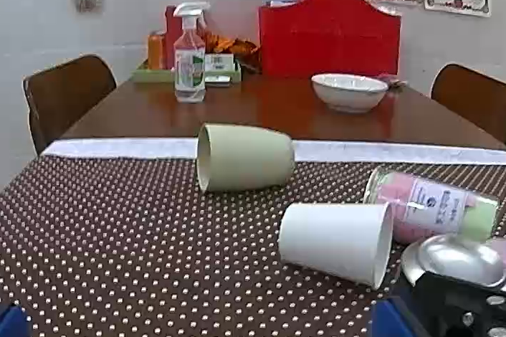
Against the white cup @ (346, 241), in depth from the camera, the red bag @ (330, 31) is farther.
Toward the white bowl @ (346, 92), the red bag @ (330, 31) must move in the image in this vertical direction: down.
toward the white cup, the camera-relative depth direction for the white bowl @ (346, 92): closer
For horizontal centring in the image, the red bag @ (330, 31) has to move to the left.
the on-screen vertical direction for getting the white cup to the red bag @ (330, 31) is up
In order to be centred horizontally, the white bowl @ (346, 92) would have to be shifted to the left.
